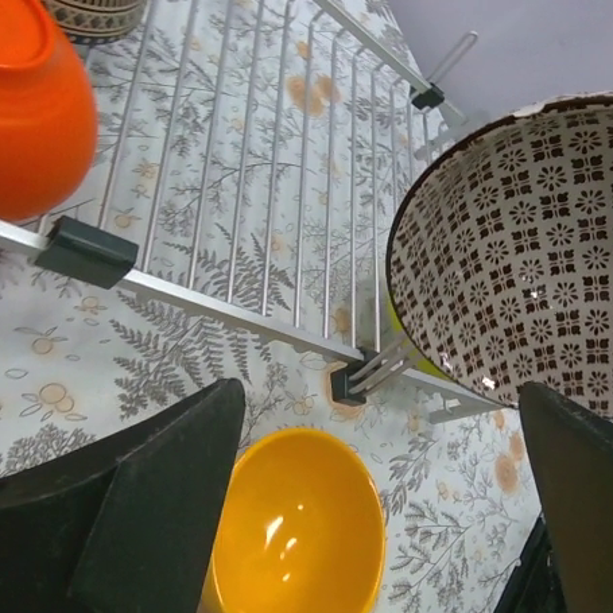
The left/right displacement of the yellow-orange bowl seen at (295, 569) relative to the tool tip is 49 mm left.
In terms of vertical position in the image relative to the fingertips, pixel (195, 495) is further down.
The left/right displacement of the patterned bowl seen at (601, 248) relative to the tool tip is 76 mm right.
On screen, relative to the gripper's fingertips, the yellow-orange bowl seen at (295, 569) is lower.
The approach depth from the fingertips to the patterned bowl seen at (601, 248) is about 56 mm.
